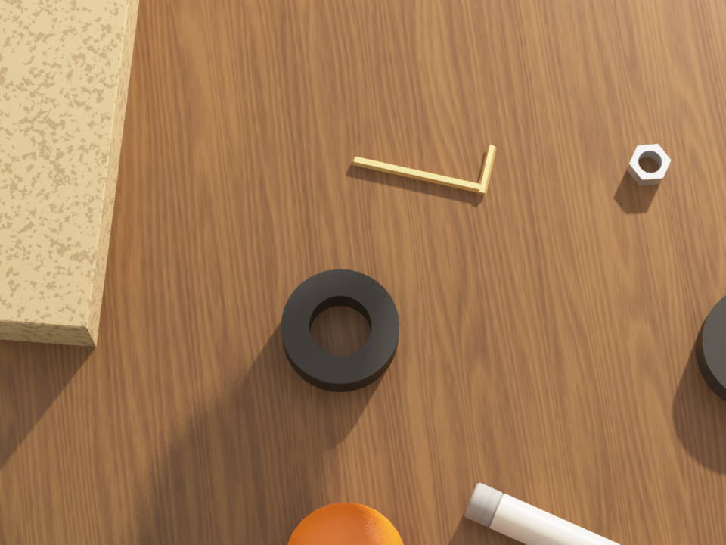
what depth is the nut at [654, 154] at
Tell me briefly.
The nut at [654, 154] has a depth from the camera of 102.6 centimetres.
Where along the depth axis is the hex key at [435, 177], counting from the camera? Tell me briefly.
The estimated depth of the hex key at [435, 177] from the camera is 102.3 centimetres.
is the camera less than 50 centimetres away from the spot at pixel [491, 526]
Answer yes or no.
No
Please tell me the depth of the spot at pixel [678, 177] as seen from the camera. Tell me briefly.
From where the picture was taken, the spot at pixel [678, 177] is about 102.9 centimetres away.
Please tell me the depth of the spot at pixel [501, 264] as seen from the camera. Tell me briefly.
The camera sees the spot at pixel [501, 264] at a depth of 101.4 centimetres.
what depth is the spot at pixel [337, 265] at
Tell me briefly.
The distance from the camera to the spot at pixel [337, 265] is 101.3 centimetres.
Report the depth value at the spot at pixel [504, 538]. Tell me briefly.
The range from the camera to the spot at pixel [504, 538] is 97.2 centimetres.
